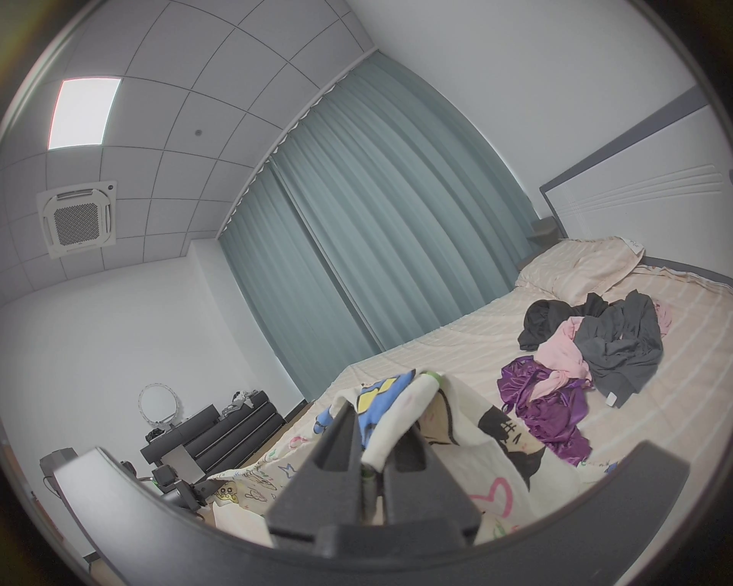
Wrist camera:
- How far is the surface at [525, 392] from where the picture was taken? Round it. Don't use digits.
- Fourteen inches
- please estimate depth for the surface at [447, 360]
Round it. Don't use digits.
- Thirty-four inches
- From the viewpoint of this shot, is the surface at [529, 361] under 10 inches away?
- No
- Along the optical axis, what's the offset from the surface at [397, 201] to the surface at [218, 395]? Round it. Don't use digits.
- Nineteen inches
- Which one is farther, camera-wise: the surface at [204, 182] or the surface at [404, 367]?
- The surface at [204, 182]
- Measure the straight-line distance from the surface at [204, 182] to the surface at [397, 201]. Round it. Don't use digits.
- Eighty-six inches
